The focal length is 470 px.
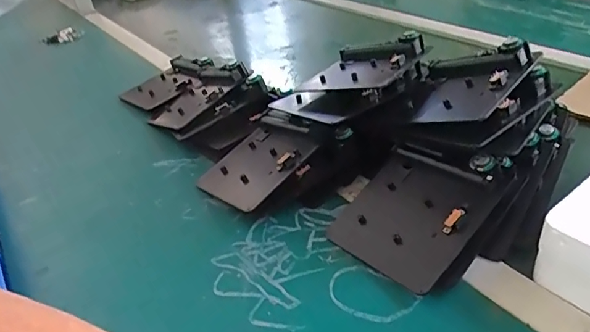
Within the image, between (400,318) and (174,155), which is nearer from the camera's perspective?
(400,318)

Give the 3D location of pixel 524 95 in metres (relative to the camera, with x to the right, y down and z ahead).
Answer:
(0.202, -0.062, 0.417)

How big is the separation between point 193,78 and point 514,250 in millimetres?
512

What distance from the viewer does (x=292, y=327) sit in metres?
0.349

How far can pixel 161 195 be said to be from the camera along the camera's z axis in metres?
0.534

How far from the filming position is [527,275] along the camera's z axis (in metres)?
0.370

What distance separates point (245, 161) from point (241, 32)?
922 mm

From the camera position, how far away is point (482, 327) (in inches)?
13.22

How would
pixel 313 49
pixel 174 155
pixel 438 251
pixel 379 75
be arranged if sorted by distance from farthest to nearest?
pixel 313 49 > pixel 174 155 > pixel 379 75 > pixel 438 251

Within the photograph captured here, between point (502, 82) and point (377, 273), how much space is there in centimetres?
20.1

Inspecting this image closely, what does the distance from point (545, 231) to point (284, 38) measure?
0.959 m

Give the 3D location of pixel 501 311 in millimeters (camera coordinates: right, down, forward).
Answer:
(150, 106, 344)

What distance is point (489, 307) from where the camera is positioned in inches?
13.64

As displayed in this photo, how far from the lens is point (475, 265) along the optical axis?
37.3 cm

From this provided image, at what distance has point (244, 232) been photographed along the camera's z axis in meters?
0.448

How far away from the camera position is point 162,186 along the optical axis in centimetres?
54.1

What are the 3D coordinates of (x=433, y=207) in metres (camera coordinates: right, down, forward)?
(0.117, 0.035, 0.400)

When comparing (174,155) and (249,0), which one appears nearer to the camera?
(174,155)

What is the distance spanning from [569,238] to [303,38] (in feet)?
3.249

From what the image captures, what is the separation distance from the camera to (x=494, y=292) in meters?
0.355

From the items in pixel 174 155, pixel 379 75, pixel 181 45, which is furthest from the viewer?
pixel 181 45

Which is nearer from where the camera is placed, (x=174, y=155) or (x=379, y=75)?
(x=379, y=75)

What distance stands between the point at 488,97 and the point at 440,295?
17.9 centimetres
